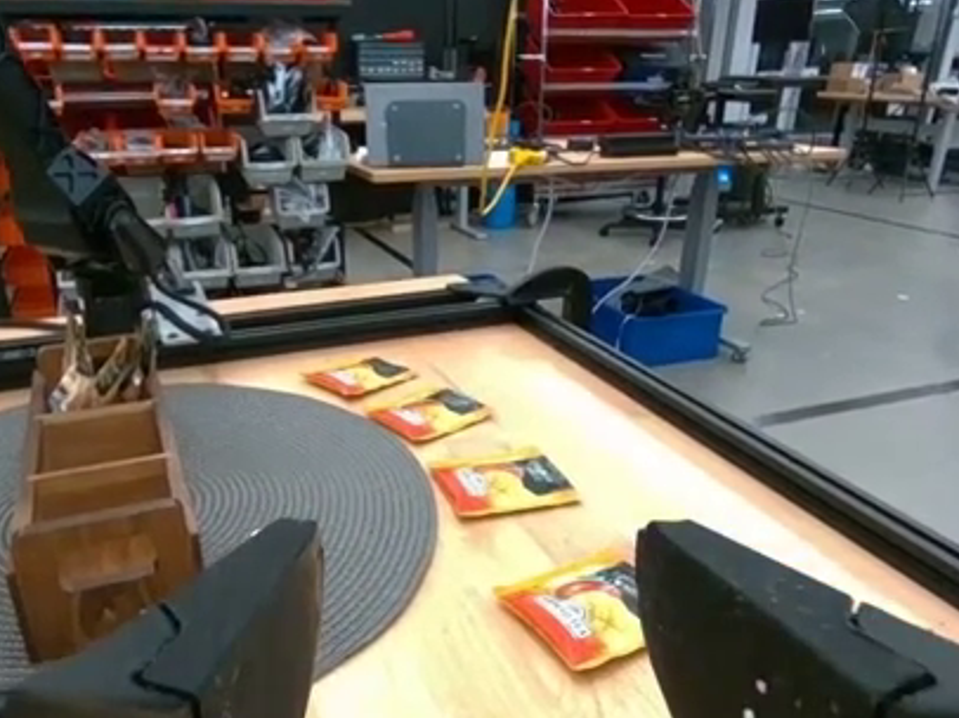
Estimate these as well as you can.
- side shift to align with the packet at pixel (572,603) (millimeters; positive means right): 68
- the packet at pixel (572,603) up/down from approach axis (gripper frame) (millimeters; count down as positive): 160
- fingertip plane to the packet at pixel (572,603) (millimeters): 210
